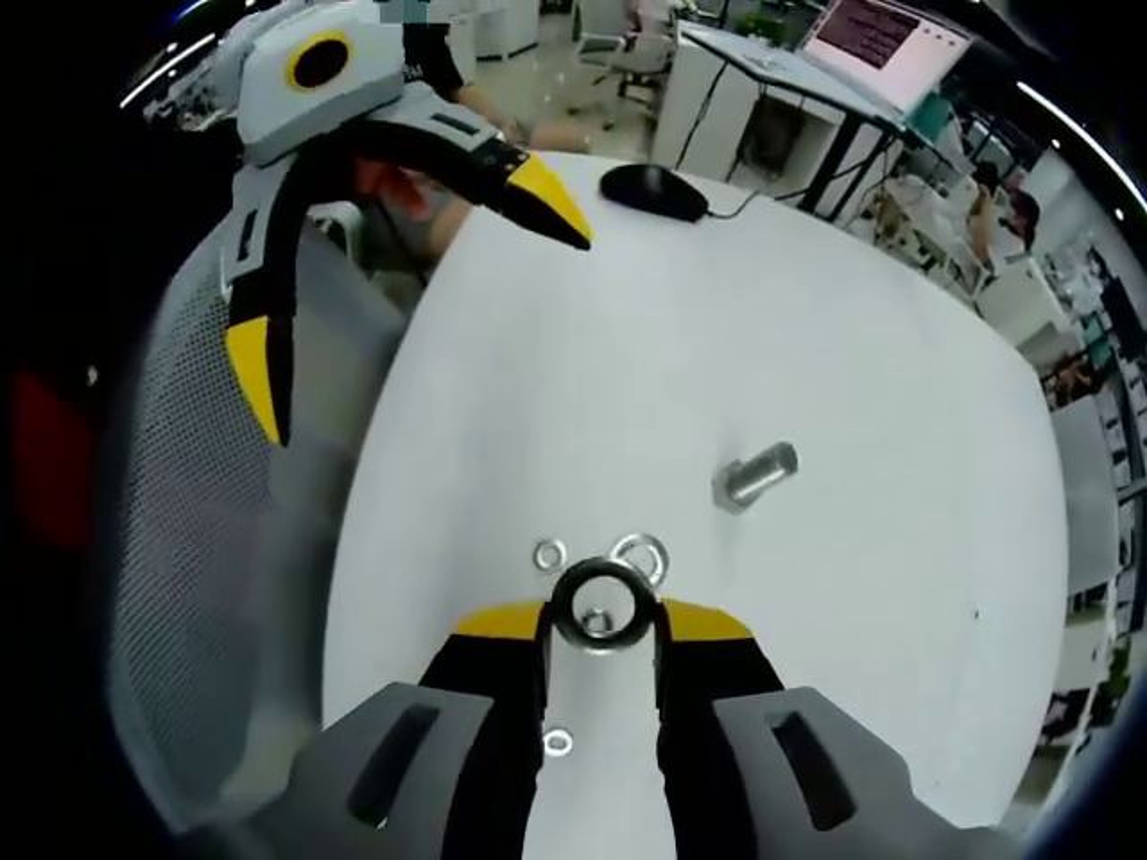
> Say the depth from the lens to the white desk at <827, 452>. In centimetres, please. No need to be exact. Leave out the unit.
25
